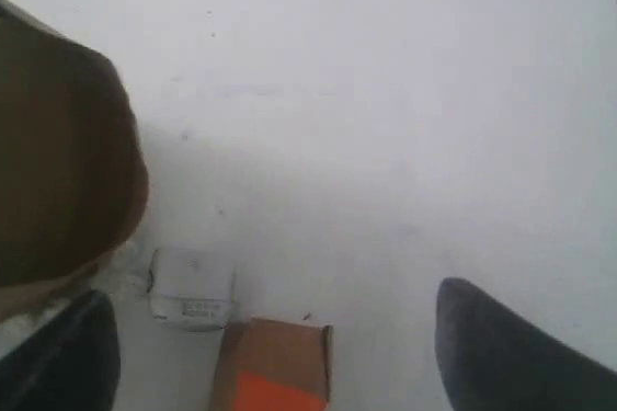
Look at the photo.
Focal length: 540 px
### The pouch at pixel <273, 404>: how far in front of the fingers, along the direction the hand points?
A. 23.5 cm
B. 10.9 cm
B.

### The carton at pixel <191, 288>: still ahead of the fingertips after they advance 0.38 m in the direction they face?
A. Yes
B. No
B.

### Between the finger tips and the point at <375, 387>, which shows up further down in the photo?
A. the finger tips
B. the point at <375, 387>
B.

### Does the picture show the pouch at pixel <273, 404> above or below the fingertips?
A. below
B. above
A.

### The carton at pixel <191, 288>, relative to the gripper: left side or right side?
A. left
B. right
A.

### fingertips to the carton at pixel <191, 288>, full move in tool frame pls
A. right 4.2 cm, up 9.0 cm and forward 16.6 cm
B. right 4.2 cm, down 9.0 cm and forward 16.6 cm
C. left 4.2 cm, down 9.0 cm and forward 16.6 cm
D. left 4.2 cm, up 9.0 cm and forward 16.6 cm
C.

